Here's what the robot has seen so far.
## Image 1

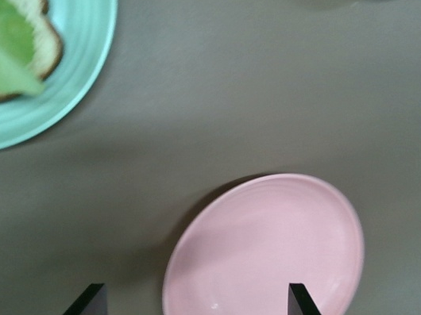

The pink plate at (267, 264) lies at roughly 11.4 in from the camera.
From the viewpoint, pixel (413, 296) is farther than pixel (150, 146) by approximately 5.0 in.
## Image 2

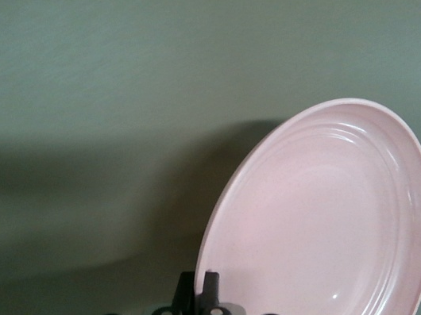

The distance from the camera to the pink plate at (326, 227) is 7.1 in.
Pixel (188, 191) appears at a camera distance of 8.2 in.
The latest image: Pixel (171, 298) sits 8.3 in from the camera.
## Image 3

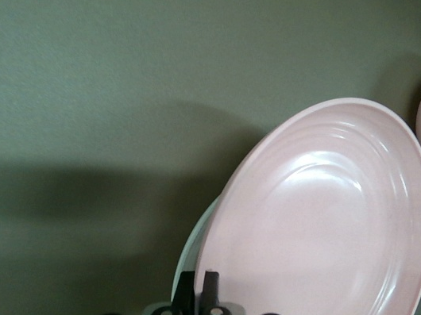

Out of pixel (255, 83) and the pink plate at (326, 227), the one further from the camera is pixel (255, 83).
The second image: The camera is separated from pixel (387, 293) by 7.7 in.
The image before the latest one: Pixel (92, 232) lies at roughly 7.2 in from the camera.
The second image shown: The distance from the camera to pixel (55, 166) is 6.7 in.
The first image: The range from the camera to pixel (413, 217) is 13.6 in.
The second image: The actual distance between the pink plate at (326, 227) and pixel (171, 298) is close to 4.6 in.
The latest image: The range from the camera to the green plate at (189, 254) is 7.3 in.
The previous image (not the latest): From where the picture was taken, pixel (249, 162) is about 5.7 in away.
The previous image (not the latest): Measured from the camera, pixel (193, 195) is 8.3 in away.
